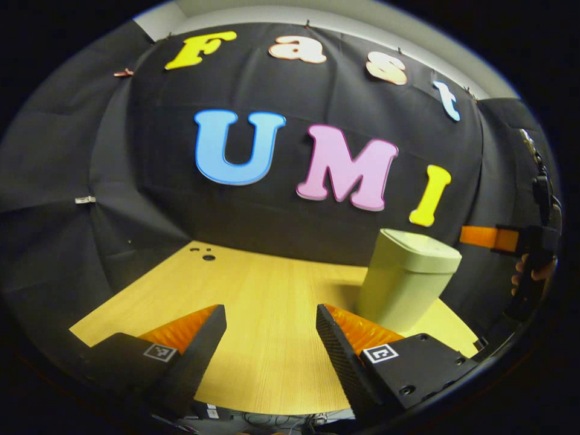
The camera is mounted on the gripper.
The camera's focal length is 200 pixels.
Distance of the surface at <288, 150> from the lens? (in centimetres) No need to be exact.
65
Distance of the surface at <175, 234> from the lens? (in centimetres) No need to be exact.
75
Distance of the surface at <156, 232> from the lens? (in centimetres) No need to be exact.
70
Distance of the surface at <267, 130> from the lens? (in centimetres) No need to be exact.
62
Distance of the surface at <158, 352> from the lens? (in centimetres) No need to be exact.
5
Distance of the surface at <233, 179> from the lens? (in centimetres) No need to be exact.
67
